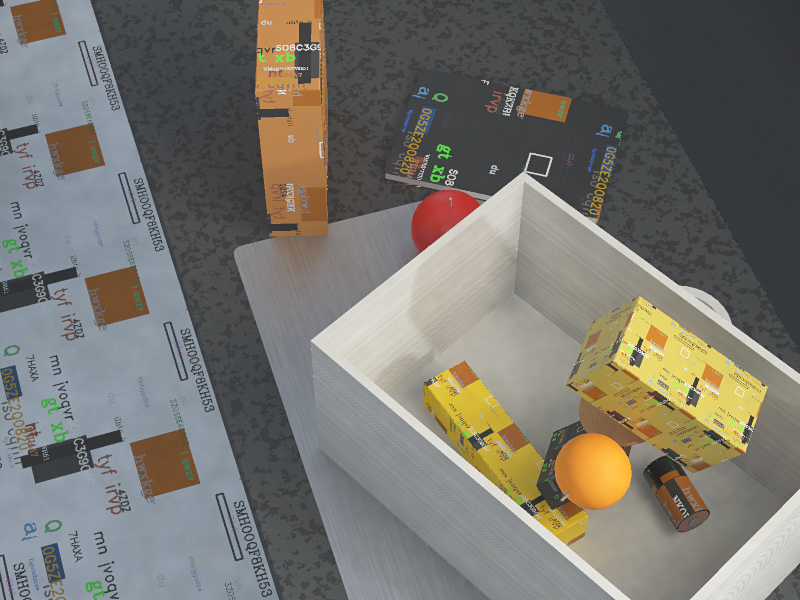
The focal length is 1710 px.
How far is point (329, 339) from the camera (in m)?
1.42
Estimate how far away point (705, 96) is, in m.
2.01
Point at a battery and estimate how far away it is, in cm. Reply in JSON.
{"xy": [676, 494], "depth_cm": 148.7}
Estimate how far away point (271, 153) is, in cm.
159.8
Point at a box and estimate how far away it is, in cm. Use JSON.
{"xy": [667, 386], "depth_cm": 134.3}
